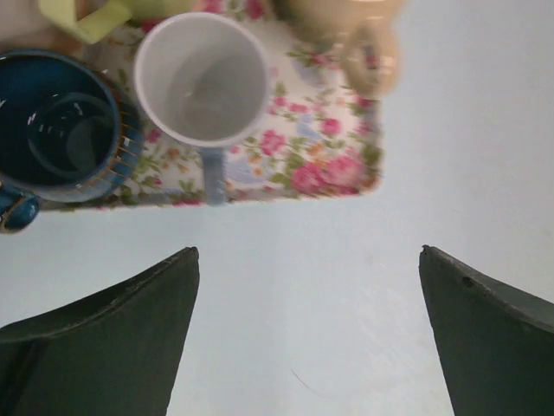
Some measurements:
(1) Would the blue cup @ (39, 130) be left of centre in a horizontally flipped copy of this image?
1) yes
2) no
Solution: 2
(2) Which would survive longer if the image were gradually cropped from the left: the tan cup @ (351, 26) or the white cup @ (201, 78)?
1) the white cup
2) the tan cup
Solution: 2
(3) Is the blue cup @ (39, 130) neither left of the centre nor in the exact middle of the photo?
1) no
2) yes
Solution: 1
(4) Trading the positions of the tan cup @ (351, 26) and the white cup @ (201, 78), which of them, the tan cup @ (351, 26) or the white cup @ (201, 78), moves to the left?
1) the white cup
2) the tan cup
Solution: 2
